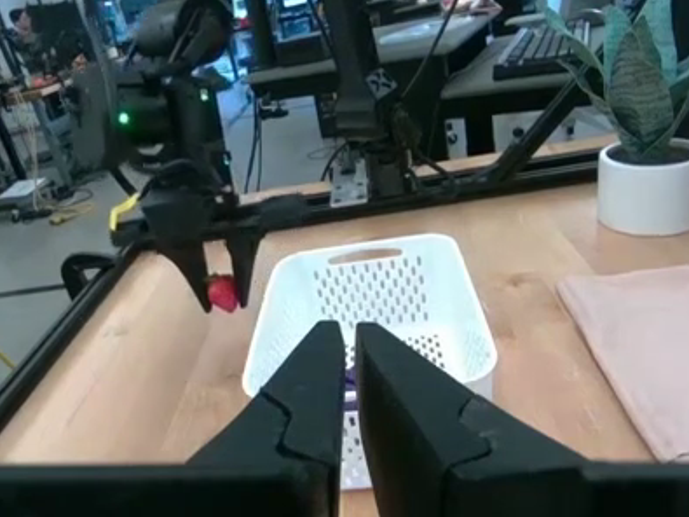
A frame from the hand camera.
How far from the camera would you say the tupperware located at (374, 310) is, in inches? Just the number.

20

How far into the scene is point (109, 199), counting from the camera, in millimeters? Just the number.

4007

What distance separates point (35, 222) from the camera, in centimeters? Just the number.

383

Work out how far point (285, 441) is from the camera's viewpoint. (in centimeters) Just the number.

6

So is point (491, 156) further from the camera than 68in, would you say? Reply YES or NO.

NO

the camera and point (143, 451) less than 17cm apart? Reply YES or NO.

NO

